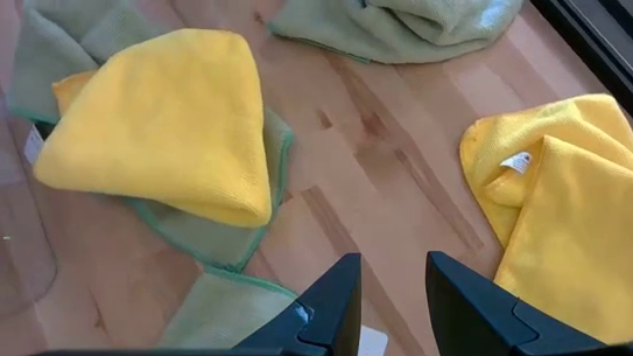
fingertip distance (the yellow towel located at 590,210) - 28.7 cm
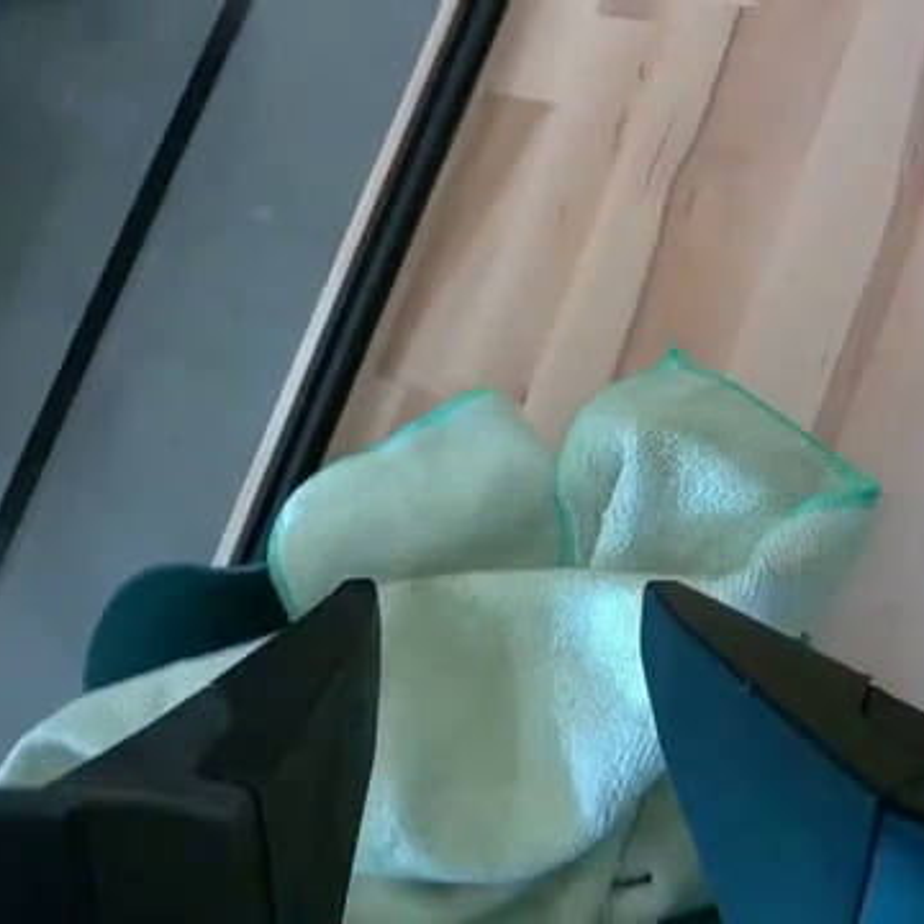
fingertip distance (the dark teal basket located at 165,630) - 27.9 cm
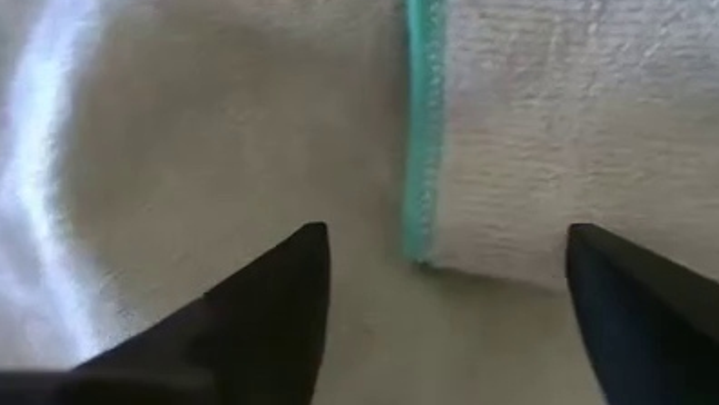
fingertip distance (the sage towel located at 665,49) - 5.1 cm
